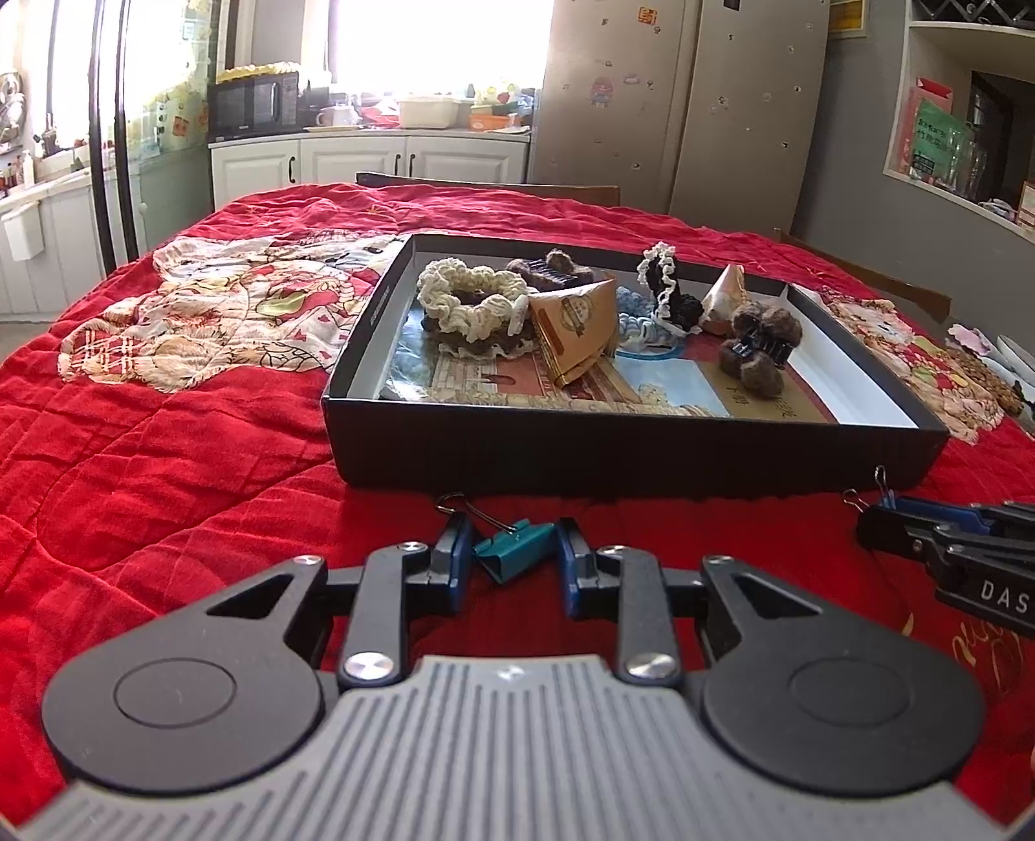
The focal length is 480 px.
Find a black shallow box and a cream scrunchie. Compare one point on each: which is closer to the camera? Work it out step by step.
Black shallow box: pixel (436, 447), depth: about 17.2 cm
Cream scrunchie: pixel (444, 275), depth: about 26.5 cm
Depths: 17.2 < 26.5
Answer: black shallow box
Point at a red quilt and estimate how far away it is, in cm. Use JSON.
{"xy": [138, 497], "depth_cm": 16.0}
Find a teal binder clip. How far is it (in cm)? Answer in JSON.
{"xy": [522, 544], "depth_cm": 13.0}
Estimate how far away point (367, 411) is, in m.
0.162
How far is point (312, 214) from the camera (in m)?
0.491
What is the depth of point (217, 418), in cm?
20.5
